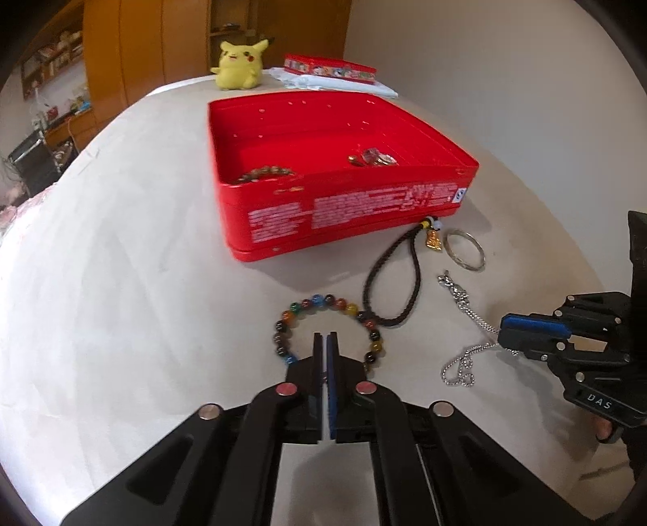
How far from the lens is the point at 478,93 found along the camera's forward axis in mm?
798

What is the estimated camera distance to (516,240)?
24.3cm

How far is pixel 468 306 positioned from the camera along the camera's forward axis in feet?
0.58

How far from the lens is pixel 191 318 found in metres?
0.14

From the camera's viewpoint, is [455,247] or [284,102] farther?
[284,102]

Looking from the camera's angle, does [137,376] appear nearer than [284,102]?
Yes

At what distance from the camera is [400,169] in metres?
0.16

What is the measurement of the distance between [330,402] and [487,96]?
4.544 feet

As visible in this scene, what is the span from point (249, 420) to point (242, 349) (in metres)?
0.08

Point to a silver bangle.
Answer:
(464, 249)

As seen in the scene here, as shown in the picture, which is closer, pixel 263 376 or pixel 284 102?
pixel 263 376

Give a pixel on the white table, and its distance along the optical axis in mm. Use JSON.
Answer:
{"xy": [121, 283], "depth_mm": 150}

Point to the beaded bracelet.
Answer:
(324, 302)

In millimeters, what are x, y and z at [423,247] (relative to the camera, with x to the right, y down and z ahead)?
(90, -25, 208)

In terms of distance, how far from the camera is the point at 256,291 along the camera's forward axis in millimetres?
164

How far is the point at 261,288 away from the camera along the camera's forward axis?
0.543 ft

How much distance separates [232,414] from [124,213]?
246mm

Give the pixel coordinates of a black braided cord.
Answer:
(398,283)

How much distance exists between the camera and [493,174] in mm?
356

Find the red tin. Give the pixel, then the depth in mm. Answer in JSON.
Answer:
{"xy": [344, 211], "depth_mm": 176}

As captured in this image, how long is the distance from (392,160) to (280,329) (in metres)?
0.24

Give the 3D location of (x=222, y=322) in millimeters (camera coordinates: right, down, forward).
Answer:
(-65, 30, 147)
